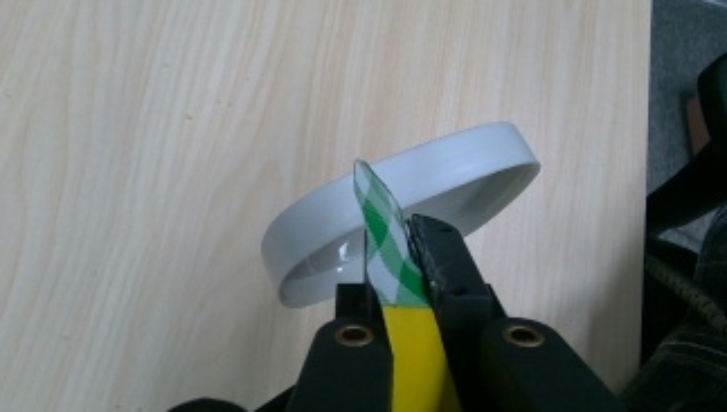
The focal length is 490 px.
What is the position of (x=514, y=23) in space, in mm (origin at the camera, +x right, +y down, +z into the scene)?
(103, -124, 338)

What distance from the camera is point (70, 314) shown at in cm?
25.0

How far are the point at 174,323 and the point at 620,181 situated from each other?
11.23 inches

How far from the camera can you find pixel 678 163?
43.40 inches

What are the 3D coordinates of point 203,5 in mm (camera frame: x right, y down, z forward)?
(-99, -124, 306)

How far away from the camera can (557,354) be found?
66 millimetres

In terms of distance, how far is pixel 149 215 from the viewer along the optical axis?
26.9 centimetres

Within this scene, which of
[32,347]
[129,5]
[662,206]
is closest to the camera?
[32,347]

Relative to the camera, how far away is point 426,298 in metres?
0.087

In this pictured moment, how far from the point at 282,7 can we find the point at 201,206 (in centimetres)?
13.7

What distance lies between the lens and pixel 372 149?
29.8 centimetres

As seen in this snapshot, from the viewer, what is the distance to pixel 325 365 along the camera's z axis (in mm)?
65

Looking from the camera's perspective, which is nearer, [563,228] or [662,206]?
[563,228]

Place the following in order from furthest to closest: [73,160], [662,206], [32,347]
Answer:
1. [662,206]
2. [73,160]
3. [32,347]

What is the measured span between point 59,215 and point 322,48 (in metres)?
0.179

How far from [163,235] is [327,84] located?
132 millimetres

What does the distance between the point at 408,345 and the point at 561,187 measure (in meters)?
0.263

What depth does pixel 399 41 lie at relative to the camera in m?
0.321

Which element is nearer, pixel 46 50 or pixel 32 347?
pixel 32 347

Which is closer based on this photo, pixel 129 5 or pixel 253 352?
pixel 253 352

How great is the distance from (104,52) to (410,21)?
7.45 inches

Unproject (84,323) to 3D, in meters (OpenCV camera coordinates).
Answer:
(-0.144, 0.061, 0.249)

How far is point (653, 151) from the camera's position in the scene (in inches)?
43.32
